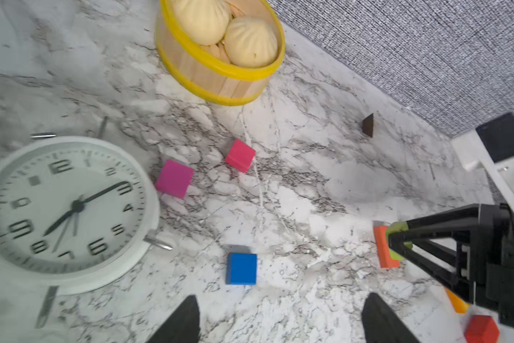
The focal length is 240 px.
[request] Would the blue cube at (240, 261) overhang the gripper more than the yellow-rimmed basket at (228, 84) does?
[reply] no
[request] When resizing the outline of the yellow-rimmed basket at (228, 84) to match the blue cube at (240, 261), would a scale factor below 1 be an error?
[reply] no
